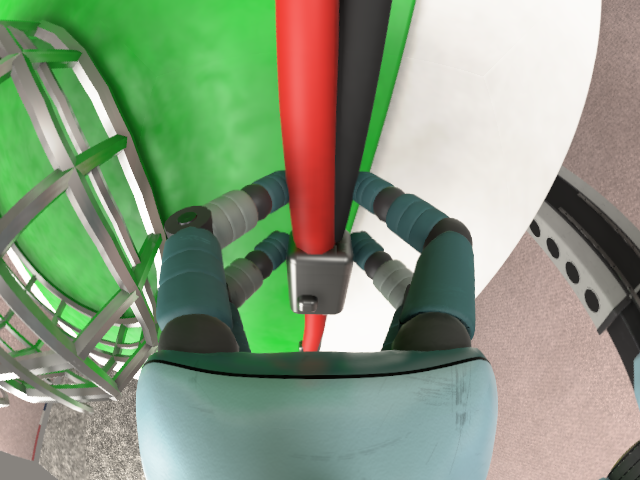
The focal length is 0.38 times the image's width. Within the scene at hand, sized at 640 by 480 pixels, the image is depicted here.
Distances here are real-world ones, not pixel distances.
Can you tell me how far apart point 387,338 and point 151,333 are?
0.702 feet

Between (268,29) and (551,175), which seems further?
(551,175)

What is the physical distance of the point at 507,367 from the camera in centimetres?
106.7

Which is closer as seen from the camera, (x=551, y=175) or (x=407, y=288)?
(x=407, y=288)

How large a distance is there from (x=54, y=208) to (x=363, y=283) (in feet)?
1.39

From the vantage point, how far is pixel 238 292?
10.2 centimetres

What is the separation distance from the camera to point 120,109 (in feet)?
0.42

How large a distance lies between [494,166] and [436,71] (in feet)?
0.35

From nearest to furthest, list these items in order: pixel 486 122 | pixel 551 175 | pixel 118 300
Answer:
1. pixel 118 300
2. pixel 486 122
3. pixel 551 175

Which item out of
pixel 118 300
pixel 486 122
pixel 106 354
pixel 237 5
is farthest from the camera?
pixel 106 354

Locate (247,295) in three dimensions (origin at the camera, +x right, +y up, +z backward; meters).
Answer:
(-0.034, -0.026, -0.107)

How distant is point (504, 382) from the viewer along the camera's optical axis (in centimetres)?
104.5

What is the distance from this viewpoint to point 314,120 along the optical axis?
0.08 m

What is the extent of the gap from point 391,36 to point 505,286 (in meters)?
1.72

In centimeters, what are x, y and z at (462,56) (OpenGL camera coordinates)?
(10.9, 14.0, -12.4)

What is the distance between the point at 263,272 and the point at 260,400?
0.09 metres

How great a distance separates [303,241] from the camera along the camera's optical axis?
11.4 cm

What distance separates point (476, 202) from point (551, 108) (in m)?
0.14

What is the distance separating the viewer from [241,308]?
28.8cm

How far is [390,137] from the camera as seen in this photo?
0.561 ft

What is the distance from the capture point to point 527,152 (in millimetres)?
168

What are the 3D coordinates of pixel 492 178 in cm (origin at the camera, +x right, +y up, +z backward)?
(16.9, 6.0, -18.9)

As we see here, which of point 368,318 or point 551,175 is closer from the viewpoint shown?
point 551,175
